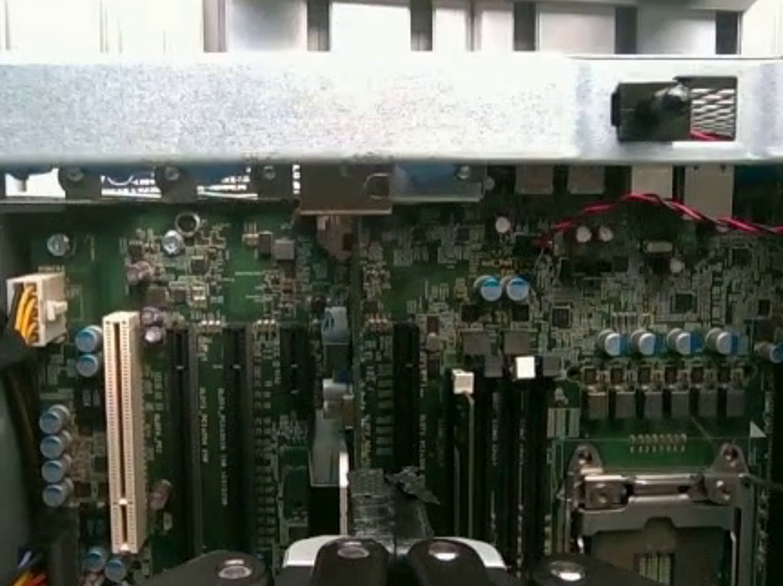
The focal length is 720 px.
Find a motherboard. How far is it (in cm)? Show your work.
Location: (547, 361)
Opposite edges: (42, 370), (772, 394)
Apparent size = sqrt((772 - 42)^2 + (394 - 370)^2) = 730 px
Actual size: about 27.3 cm
Depth = focal length * actual size / apparent size = 720 * 27.3 / 730 = 26.9 cm
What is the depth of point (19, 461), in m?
0.262
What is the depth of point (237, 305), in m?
0.262
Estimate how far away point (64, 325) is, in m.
0.258
